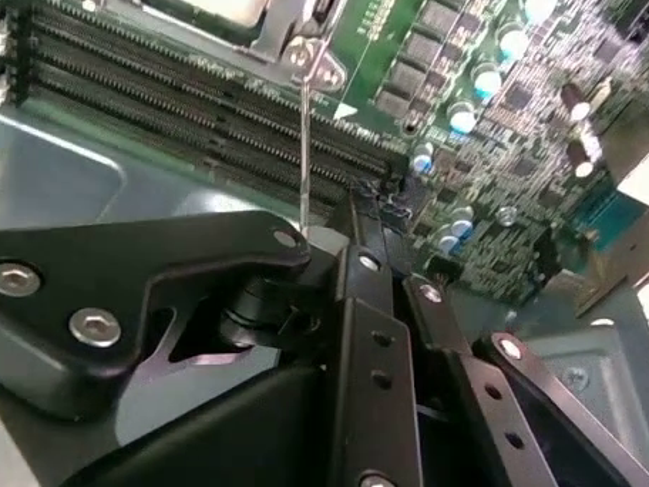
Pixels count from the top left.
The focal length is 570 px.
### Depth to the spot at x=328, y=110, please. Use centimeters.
Roughly 19.8 centimeters from the viewpoint.

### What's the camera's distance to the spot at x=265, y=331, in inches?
4.3 inches, roughly.

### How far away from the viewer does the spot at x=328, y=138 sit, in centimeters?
It's 20.3 centimeters away.

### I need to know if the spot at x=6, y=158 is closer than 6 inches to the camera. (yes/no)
No.

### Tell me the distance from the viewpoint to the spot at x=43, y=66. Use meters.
0.197 meters or so.

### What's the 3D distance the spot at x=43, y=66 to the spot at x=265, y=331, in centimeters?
About 14.7 centimeters apart.

